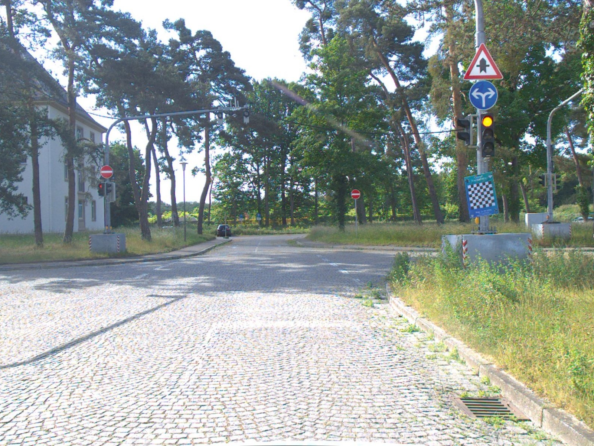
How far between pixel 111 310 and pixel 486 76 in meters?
8.84

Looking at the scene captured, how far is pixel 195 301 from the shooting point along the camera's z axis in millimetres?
11974

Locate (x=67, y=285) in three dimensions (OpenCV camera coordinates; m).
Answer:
(-6.31, 1.63, 16.37)

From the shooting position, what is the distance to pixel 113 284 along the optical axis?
52.4 ft

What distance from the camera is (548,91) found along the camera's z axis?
41222mm

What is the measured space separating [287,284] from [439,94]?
23.7m

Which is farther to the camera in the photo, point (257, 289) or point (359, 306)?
point (257, 289)

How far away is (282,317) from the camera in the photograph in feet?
32.1

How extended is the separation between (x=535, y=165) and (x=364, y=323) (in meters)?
37.9

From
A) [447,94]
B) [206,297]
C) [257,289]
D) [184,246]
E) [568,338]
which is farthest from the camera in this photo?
[184,246]

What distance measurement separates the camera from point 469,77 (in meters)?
12.6

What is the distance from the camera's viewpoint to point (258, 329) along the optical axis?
28.3ft

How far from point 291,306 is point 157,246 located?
23.9 m

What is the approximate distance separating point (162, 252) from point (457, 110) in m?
19.1

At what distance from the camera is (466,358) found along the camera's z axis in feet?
22.8

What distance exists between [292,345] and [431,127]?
29.0 metres

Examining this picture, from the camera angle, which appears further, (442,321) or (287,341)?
(442,321)

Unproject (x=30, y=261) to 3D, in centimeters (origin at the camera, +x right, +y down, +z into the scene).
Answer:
(-1125, 156, 2517)

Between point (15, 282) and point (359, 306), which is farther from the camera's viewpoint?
point (15, 282)

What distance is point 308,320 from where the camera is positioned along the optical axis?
9.42 metres

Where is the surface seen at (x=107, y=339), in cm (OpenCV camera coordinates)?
(-262, 153, 824)

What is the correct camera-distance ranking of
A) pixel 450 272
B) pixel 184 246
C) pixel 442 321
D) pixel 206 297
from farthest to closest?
pixel 184 246 > pixel 206 297 > pixel 450 272 > pixel 442 321

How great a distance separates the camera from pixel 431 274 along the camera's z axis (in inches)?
424
